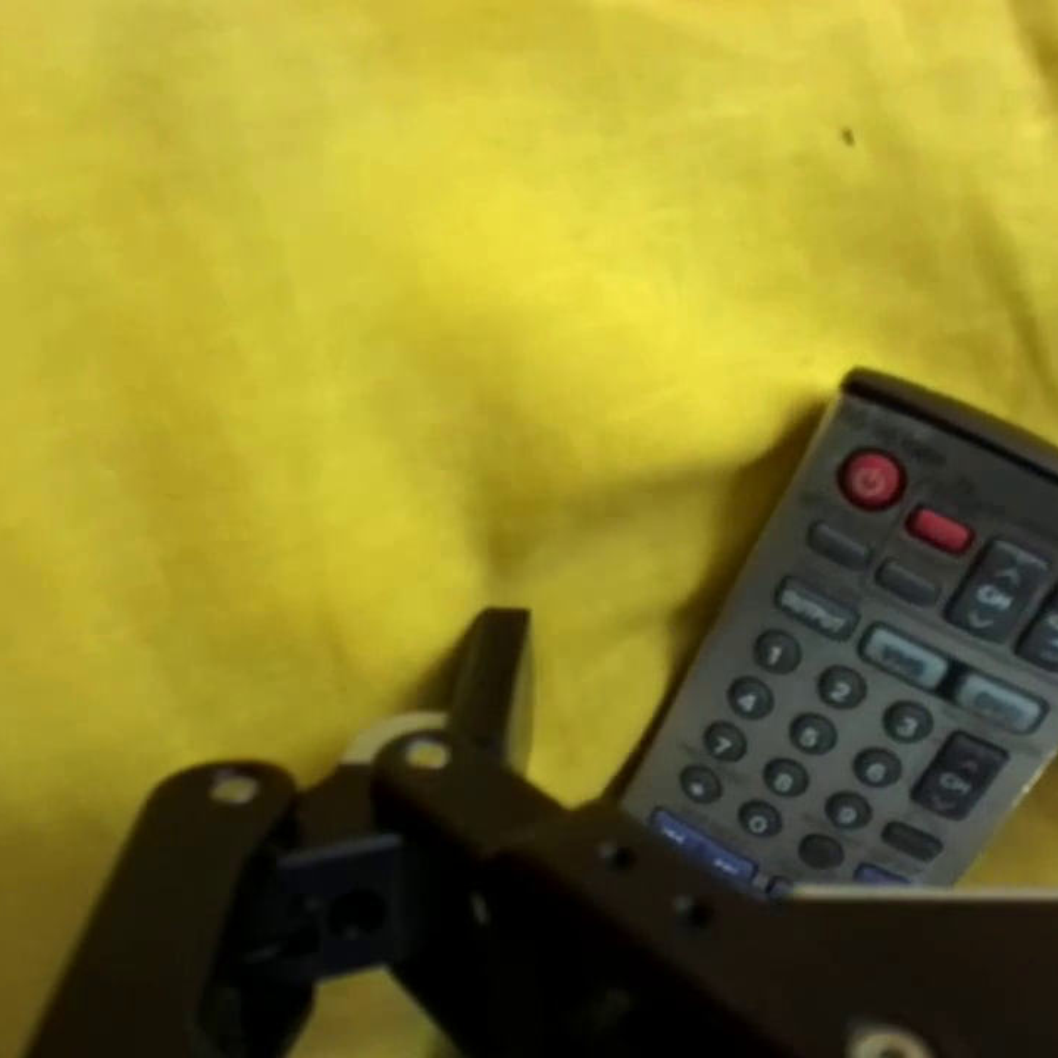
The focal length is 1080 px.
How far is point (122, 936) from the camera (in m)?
0.09
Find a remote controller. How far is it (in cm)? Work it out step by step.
Position in the image: (913, 647)
Endpoints: (737, 579), (1056, 752)
Size in pixels = sqrt((1056 - 737)**2 + (752 - 579)**2) = 363 px
Actual size ~ 5.1 cm
Depth = focal length * actual size / size in pixels = 1080 * 5.1 / 363 = 15.2 cm
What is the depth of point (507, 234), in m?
0.14
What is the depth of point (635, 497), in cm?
14.9
